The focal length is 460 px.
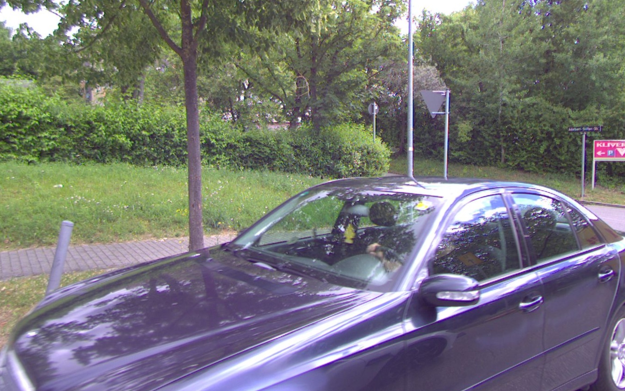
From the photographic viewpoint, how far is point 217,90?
19.1 metres

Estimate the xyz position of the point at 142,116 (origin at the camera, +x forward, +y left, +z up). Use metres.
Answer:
(10.65, 4.11, 1.82)

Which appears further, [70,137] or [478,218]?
[70,137]

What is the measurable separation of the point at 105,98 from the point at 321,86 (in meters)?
6.46

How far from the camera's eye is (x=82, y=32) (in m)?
4.71

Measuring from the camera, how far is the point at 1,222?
254 inches

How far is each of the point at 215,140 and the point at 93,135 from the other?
123 inches

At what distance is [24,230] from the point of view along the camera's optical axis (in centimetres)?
643

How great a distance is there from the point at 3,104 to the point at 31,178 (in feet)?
6.86

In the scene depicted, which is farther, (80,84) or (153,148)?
(153,148)

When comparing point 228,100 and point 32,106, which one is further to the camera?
point 228,100

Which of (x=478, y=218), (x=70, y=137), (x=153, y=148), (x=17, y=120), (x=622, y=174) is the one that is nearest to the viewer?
(x=478, y=218)

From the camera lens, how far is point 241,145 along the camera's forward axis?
41.3 ft

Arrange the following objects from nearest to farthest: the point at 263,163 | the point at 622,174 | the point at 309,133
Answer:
the point at 263,163 < the point at 309,133 < the point at 622,174

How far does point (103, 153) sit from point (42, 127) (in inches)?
55.2

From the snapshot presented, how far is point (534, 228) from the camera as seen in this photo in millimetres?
2958

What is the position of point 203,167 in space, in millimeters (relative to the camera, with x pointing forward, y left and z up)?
(11201, 2725, 667)

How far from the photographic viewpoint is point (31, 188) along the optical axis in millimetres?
7569

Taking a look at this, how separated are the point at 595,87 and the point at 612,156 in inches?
117

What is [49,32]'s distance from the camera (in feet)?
13.5

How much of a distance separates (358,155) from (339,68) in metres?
3.16

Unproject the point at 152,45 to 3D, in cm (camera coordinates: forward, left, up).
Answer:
(575, 210, 189)

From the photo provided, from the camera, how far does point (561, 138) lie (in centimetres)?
2091
